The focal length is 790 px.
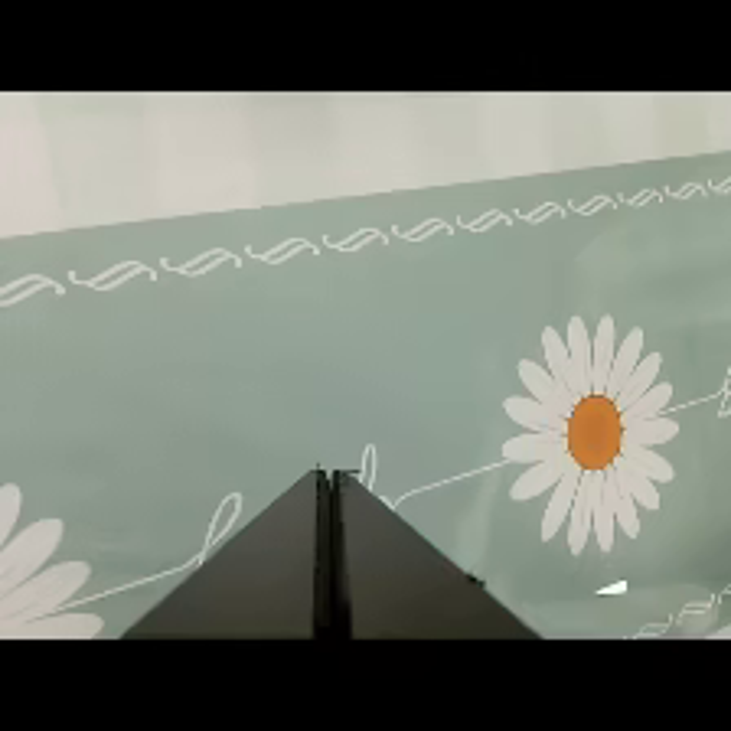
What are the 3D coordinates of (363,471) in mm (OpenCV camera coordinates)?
(10, 41, 344)

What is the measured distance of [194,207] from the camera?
30.9 centimetres

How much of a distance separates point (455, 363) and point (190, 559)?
14.9cm

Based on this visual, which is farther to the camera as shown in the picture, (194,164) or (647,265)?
(647,265)

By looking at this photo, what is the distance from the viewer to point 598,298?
0.41 meters

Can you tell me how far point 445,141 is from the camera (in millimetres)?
362

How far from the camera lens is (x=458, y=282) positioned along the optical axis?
0.37m

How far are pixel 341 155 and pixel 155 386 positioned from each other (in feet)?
0.42

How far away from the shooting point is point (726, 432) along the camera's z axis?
455 millimetres

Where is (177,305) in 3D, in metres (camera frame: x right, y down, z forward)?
(-0.064, -0.029, 0.306)

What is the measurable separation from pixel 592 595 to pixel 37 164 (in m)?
0.33

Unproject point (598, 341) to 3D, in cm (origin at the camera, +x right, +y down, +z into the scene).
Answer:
(13.4, -2.0, 40.8)

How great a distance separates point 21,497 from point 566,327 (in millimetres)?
266

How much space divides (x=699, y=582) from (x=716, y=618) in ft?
0.09

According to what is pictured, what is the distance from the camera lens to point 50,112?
0.931ft

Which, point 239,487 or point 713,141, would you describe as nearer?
point 239,487

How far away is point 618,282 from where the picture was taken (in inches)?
16.31

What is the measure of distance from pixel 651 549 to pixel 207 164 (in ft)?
1.01

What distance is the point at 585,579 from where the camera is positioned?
40.4 cm

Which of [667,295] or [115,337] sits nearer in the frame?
[115,337]

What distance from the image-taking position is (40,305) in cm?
28.3
